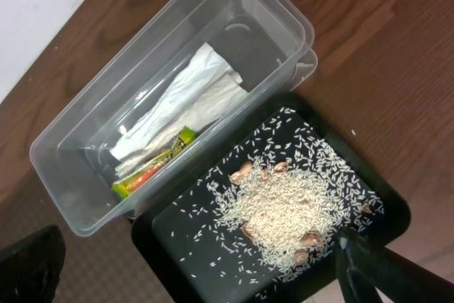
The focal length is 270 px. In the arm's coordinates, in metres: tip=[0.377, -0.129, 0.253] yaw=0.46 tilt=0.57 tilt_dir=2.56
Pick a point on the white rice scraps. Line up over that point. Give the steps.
White rice scraps: pixel (282, 206)
Spot straight below the gripper: (260, 190)
Gap right in the picture ≈ 0.026 m
Gap up in the picture ≈ -0.020 m
Picture right, in the arm's axes = (cos(yaw), sin(yaw)) = (cos(0.46), sin(0.46)) = (0.896, 0.444)
Picture up, in the arm's axes = (-sin(yaw), cos(yaw)) = (-0.444, 0.896)
Move = gap right × picture right + gap up × picture up = 0.026 × (0.896, 0.444) + (-0.020) × (-0.444, 0.896) = (0.032, -0.006) m
Target = tip + move = (0.377, -0.129) + (0.032, -0.006) = (0.409, -0.135) m
Distance to move = √(0.032² + (-0.006)²) = 0.033 m
Lined up before the move (within 0.02 m)? 0.033 ≥ 0.02, so no
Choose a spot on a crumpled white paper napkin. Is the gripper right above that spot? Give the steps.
Crumpled white paper napkin: pixel (181, 93)
Spot straight below the gripper: (260, 190)
Gap right in the picture ≈ -0.099 m
Gap up in the picture ≈ 0.125 m
Picture right, in the arm's axes = (cos(yaw), sin(yaw)) = (cos(0.46), sin(0.46)) = (0.896, 0.444)
Picture up, in the arm's axes = (-sin(yaw), cos(yaw)) = (-0.444, 0.896)
Move = gap right × picture right + gap up × picture up = -0.099 × (0.896, 0.444) + 0.125 × (-0.444, 0.896) = (-0.144, 0.068) m
Target = tip + move = (0.377, -0.129) + (-0.144, 0.068) = (0.233, -0.061) m
Distance to move = √((-0.144)² + 0.068²) = 0.159 m
Lined up (within 0.02 m)? 0.159 ≥ 0.02, so no
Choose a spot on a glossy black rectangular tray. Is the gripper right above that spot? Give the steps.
Glossy black rectangular tray: pixel (181, 269)
Spot straight below the gripper: (260, 190)
Gap right in the picture ≈ -0.104 m
Gap up in the picture ≈ -0.110 m
Picture right, in the arm's axes = (cos(yaw), sin(yaw)) = (cos(0.46), sin(0.46)) = (0.896, 0.444)
Picture up, in the arm's axes = (-sin(yaw), cos(yaw)) = (-0.444, 0.896)
Move = gap right × picture right + gap up × picture up = -0.104 × (0.896, 0.444) + (-0.110) × (-0.444, 0.896) = (-0.044, -0.145) m
Target = tip + move = (0.377, -0.129) + (-0.044, -0.145) = (0.333, -0.274) m
Distance to move = √((-0.044)² + (-0.145)²) = 0.152 m
Lined up (within 0.02 m)? 0.152 ≥ 0.02, so no
